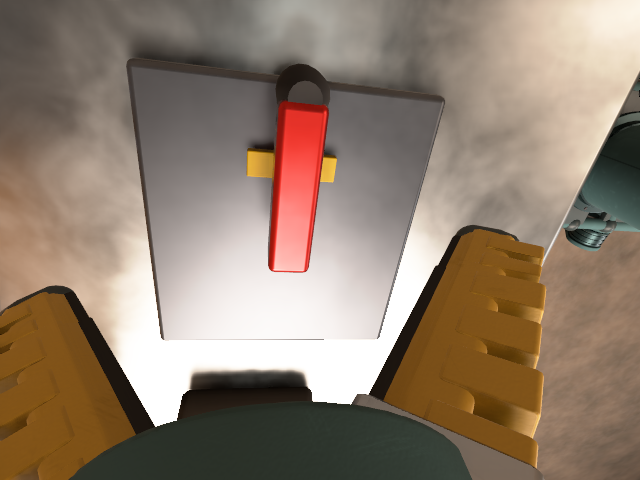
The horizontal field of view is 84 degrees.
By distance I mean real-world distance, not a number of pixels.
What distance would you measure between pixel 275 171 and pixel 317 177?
2.1 centimetres

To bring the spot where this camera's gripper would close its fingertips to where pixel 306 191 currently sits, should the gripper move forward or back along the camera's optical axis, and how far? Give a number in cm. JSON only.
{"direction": "forward", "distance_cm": 6.7}

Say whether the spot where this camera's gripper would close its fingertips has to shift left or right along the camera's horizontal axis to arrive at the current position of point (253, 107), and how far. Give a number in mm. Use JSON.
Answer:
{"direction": "left", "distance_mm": 23}

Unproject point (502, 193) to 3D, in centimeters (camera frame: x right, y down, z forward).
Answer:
(13.6, -3.5, 26.6)

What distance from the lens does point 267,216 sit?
237 mm

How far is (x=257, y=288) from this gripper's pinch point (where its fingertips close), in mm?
153

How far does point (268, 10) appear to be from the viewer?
191 mm

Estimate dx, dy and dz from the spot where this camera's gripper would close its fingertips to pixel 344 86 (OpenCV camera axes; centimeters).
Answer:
(2.8, -10.5, 8.7)

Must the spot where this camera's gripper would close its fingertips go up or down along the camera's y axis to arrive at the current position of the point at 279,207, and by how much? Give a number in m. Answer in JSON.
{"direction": "up", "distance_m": 0.034}

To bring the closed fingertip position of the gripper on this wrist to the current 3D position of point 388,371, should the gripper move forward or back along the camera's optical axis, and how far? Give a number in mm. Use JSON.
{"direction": "back", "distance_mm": 47}

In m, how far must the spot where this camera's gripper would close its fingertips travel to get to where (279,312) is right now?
0.17

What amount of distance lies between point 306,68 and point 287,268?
10.4cm

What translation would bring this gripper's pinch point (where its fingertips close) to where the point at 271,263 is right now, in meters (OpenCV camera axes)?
(-0.013, -0.004, 0.087)

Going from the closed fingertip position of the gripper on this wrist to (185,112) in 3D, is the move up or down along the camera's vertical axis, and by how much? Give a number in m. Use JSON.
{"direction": "up", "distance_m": 0.088}

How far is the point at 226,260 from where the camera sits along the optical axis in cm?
25.0

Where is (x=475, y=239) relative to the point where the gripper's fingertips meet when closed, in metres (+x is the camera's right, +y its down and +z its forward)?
(0.058, -0.017, -0.015)

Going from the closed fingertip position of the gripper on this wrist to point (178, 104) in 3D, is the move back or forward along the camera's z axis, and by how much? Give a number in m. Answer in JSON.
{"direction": "forward", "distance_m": 0.080}

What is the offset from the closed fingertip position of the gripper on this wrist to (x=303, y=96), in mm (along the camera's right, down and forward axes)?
(7, -82, 45)

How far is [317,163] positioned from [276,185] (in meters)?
0.02

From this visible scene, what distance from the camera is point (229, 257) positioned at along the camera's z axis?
0.816 feet
